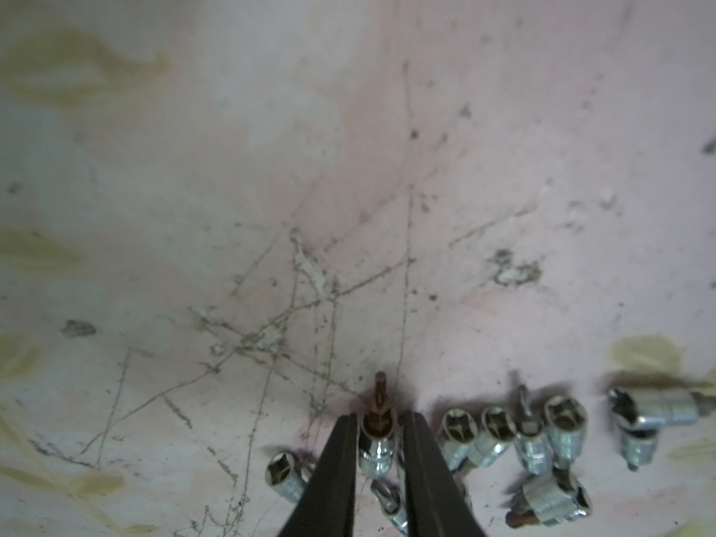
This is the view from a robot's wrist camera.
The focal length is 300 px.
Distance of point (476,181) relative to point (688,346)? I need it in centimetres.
approximately 7.7 centimetres
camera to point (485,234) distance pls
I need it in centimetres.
approximately 6.1 centimetres
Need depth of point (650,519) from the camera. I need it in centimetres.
approximately 13.5 centimetres
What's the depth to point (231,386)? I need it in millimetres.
approximately 95 millimetres
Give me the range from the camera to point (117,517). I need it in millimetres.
approximately 159 millimetres
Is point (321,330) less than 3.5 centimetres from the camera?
no
